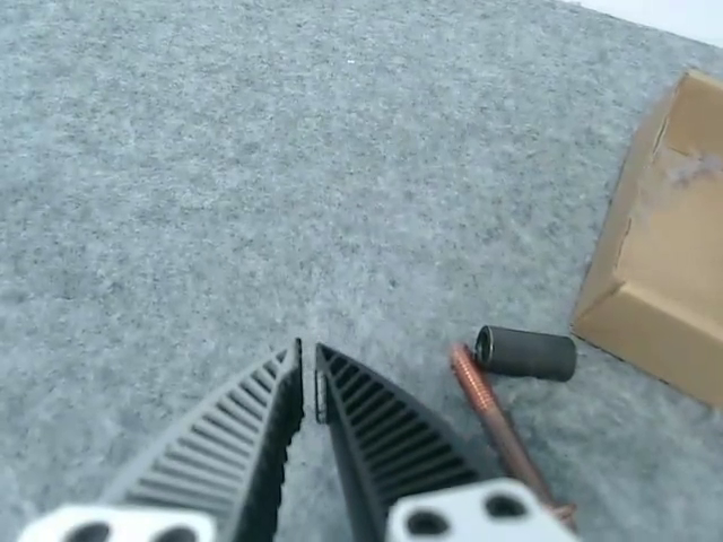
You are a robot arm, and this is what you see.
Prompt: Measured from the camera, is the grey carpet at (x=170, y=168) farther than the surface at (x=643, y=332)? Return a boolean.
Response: True

